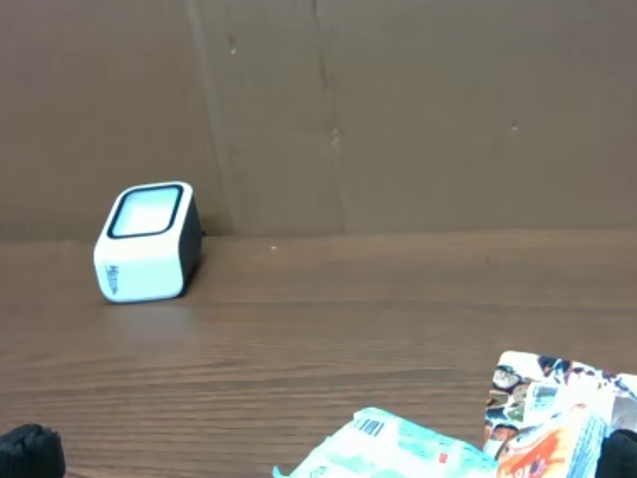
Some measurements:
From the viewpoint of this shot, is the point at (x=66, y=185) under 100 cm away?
Yep
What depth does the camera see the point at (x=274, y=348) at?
~45.6 cm
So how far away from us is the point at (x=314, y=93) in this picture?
~61.0 cm
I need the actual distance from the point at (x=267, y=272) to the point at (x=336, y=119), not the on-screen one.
~18.7 cm
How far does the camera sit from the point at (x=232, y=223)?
~70.9 cm
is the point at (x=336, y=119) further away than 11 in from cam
Yep
